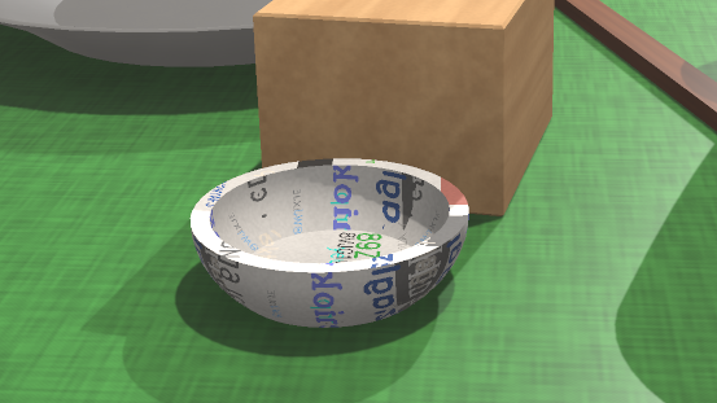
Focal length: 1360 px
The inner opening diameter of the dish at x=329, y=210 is 4 cm.
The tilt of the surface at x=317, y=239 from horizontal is 0°.
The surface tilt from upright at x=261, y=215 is 26°.
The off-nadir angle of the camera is 66°.
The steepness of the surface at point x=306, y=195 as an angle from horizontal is 70°.
